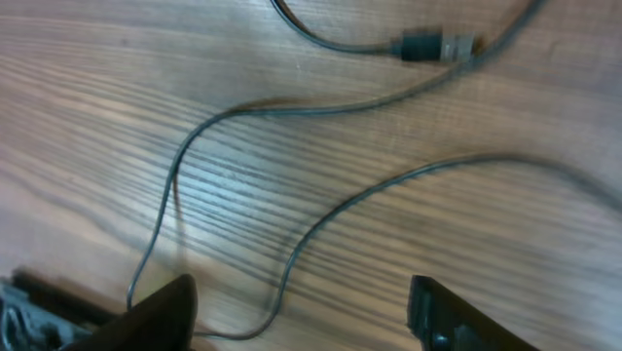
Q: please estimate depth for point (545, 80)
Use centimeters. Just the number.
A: 13.9
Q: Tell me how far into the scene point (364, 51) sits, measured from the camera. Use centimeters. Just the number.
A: 15.8
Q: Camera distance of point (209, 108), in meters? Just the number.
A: 0.196
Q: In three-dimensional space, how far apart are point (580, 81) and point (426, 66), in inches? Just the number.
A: 2.5
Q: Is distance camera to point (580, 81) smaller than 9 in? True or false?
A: True.
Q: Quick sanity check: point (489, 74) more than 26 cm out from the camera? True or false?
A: False.
